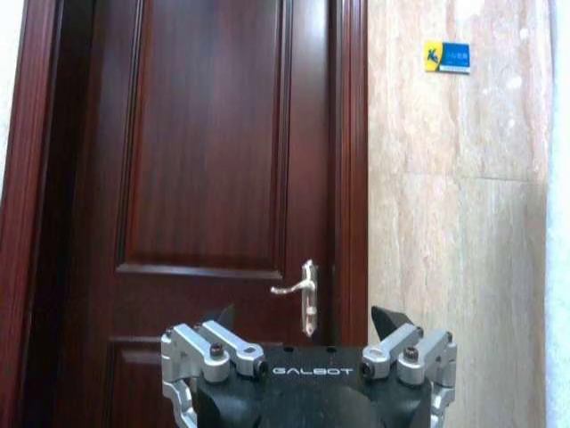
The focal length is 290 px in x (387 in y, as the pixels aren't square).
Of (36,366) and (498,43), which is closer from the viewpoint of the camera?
(36,366)

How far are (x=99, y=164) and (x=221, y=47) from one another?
0.415 metres

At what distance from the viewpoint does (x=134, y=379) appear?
0.730 m

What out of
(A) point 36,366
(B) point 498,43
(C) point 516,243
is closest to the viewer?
(A) point 36,366

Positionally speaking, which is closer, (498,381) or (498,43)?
(498,381)

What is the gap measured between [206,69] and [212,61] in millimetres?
25

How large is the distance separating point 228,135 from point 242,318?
1.242 ft

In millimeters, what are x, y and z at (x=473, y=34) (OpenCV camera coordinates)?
(492, -364, 774)

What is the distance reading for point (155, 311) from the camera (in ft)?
2.456

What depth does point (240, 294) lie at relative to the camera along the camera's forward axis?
766 mm

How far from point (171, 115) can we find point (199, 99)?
0.274ft

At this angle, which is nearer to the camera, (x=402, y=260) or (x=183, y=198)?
(x=402, y=260)

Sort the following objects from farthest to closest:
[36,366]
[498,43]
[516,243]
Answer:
[498,43] → [516,243] → [36,366]

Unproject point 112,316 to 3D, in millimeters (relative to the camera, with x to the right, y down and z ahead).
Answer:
(-457, 195, 741)

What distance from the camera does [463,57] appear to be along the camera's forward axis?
766mm

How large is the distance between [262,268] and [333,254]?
193 millimetres

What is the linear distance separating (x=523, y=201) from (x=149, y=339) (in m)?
0.989

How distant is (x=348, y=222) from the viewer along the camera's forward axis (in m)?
0.691

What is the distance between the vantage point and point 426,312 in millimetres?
691

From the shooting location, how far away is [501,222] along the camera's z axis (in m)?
0.721

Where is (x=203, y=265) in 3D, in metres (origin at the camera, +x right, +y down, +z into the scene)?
(-0.230, 0.099, 0.770)

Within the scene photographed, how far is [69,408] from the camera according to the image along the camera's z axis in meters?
0.713

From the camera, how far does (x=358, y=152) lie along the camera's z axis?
2.323 feet
